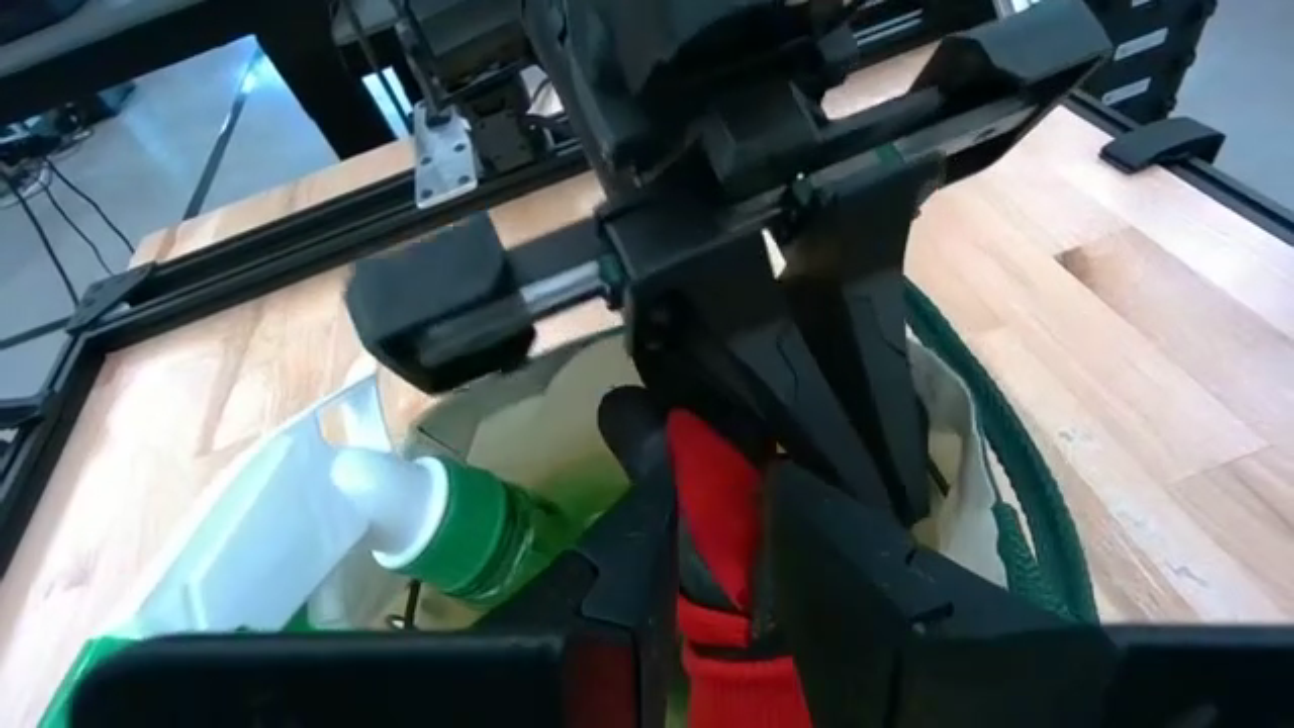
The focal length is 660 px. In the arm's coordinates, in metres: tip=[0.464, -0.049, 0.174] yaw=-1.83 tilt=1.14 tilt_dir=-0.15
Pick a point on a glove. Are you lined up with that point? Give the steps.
Glove: pixel (738, 666)
Spot straight below the gripper: (751, 601)
Error right in the picture ≈ -0.005 m
Error up in the picture ≈ -0.012 m
Picture right, in the arm's axes = (cos(yaw), sin(yaw)) = (cos(-1.83), sin(-1.83)) = (-0.256, -0.967)
Picture up, in the arm's axes = (-sin(yaw), cos(yaw)) = (0.967, -0.256)
Move = error right × picture right + error up × picture up = -0.005 × (-0.256, -0.967) + (-0.012) × (0.967, -0.256) = (-0.010, 0.008) m
Goal = tip + move = (0.464, -0.049) + (-0.010, 0.008) = (0.454, -0.041) m
Distance to move = √((-0.010)² + 0.008²) = 0.013 m
Lined up (within 0.02 m)? 0.013 < 0.02, so yes
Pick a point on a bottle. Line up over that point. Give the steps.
Bottle: pixel (470, 534)
Spot straight below the gripper: (751, 601)
Error right in the picture ≈ -0.063 m
Error up in the picture ≈ 0.018 m
Picture right, in the arm's axes = (cos(yaw), sin(yaw)) = (cos(-1.83), sin(-1.83)) = (-0.256, -0.967)
Picture up, in the arm's axes = (-sin(yaw), cos(yaw)) = (0.967, -0.256)
Move = error right × picture right + error up × picture up = -0.063 × (-0.256, -0.967) + 0.018 × (0.967, -0.256) = (0.034, 0.056) m
Goal = tip + move = (0.464, -0.049) + (0.034, 0.056) = (0.498, 0.007) m
Distance to move = √(0.034² + 0.056²) = 0.066 m
Lined up before moving (within 0.02 m)? 0.066 ≥ 0.02, so no
